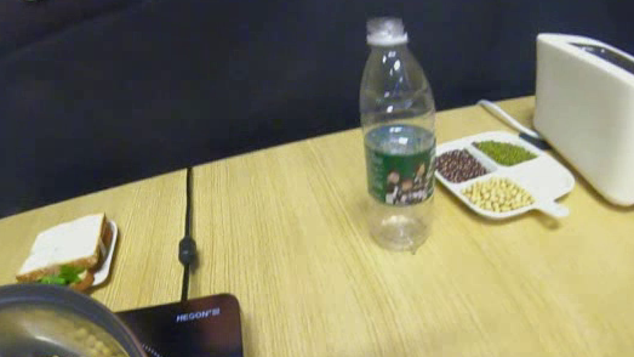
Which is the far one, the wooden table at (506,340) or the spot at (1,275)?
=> the spot at (1,275)
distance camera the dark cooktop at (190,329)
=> about 24.8cm
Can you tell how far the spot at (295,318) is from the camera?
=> about 31.1cm
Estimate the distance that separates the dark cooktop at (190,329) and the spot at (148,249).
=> about 20.5cm
